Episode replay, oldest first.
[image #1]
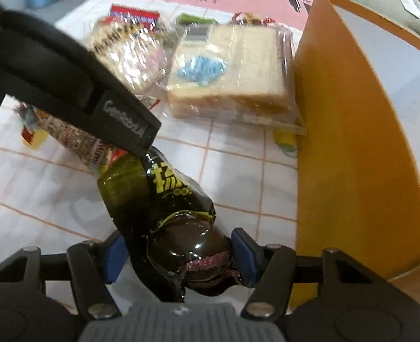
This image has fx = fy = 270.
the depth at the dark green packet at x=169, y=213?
11.6 cm.
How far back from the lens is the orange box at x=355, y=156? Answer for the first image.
12.6 cm.
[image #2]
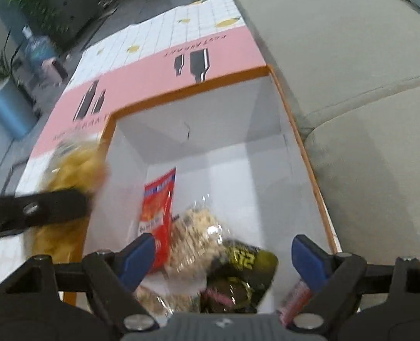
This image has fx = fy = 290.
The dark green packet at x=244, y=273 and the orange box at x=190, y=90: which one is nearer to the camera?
The dark green packet.
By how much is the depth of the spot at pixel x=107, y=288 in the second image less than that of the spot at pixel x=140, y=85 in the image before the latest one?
14.6 cm.
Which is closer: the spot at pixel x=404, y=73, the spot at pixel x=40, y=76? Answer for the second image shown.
The spot at pixel x=404, y=73.
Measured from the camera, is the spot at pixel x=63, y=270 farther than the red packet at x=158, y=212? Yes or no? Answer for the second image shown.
No.
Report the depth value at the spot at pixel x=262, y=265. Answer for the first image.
9.2 cm.
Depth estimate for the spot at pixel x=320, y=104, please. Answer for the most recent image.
41.4 cm.
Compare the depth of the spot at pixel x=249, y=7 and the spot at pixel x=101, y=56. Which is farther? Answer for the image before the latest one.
The spot at pixel x=249, y=7.
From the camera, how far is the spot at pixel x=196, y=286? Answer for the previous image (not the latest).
11.4 cm.
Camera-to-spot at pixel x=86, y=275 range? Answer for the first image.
6.8 cm.
